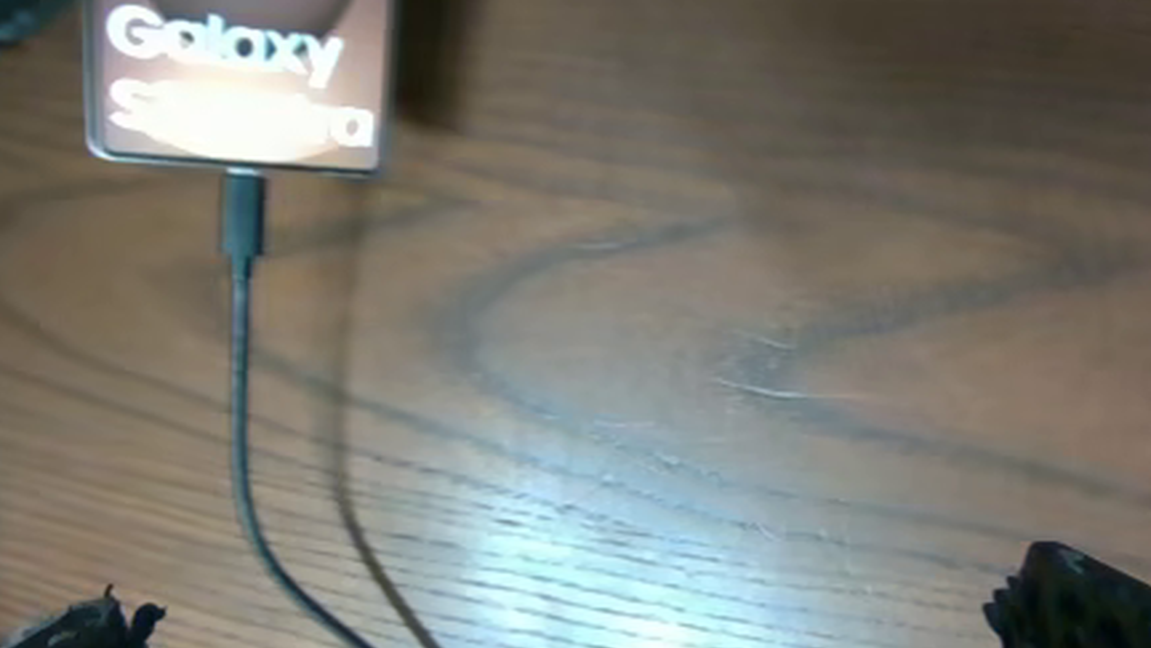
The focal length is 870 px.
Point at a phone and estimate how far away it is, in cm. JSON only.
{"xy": [241, 4], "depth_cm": 22.7}
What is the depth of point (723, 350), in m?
0.26
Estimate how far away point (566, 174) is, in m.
0.27
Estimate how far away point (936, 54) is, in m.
0.24
